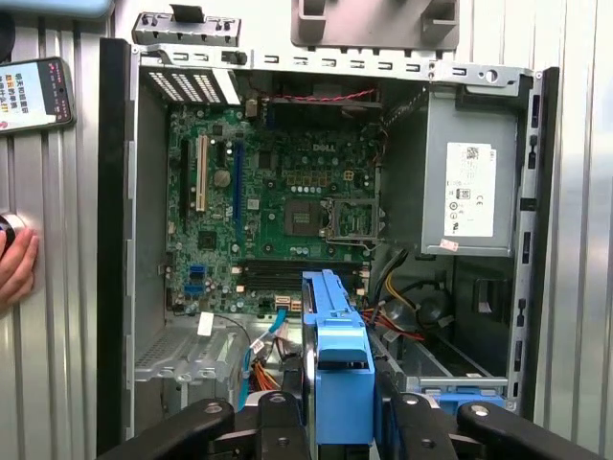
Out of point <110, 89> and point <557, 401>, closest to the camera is point <110, 89>.
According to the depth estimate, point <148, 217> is 38.8 centimeters from the camera.
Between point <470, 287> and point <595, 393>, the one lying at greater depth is point <595, 393>.
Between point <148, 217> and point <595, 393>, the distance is 60.5 centimeters.
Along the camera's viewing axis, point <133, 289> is 29.4 centimeters out.
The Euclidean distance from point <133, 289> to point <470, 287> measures 35.4 centimeters.
